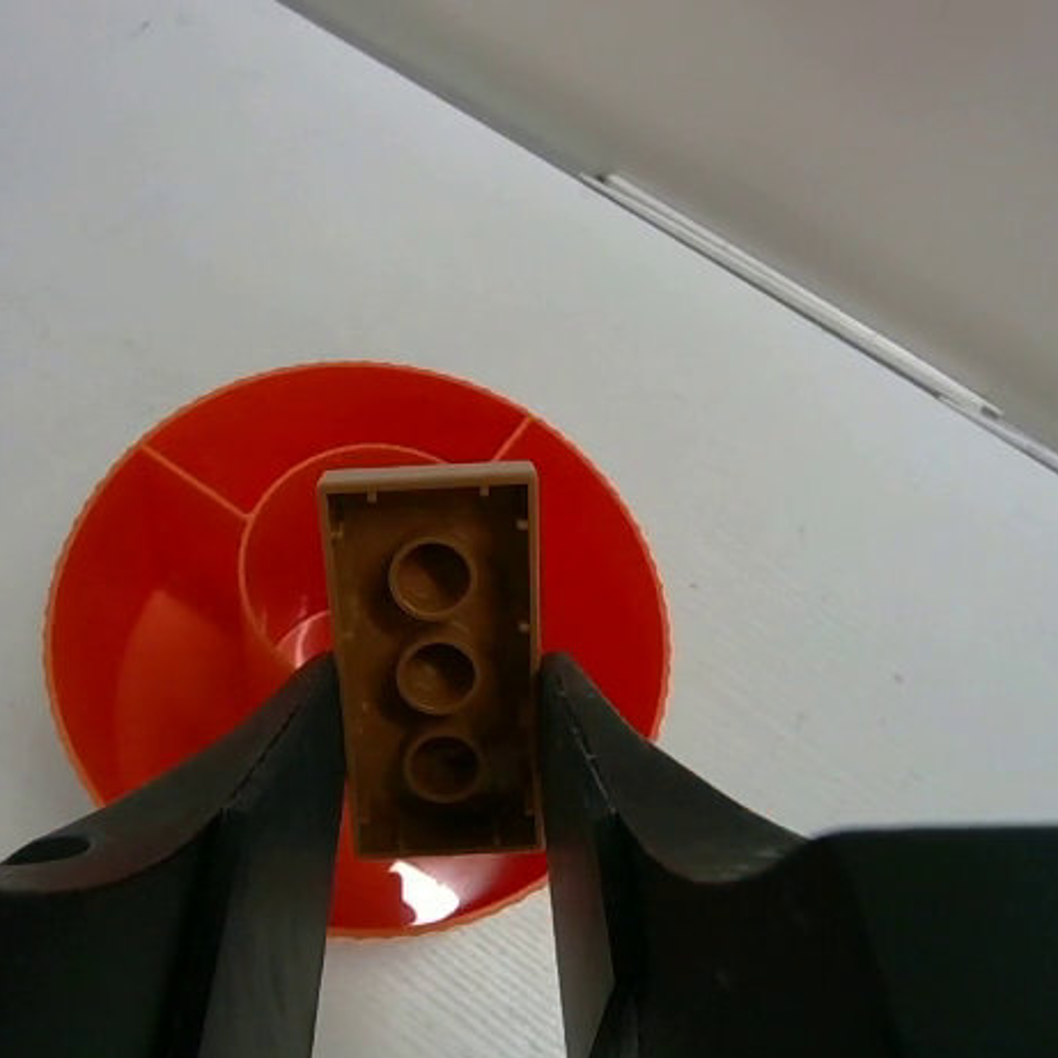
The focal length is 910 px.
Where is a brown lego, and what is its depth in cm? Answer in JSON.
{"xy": [430, 545], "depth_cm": 13.9}
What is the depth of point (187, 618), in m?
0.280
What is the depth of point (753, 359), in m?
0.410
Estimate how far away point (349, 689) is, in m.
0.141
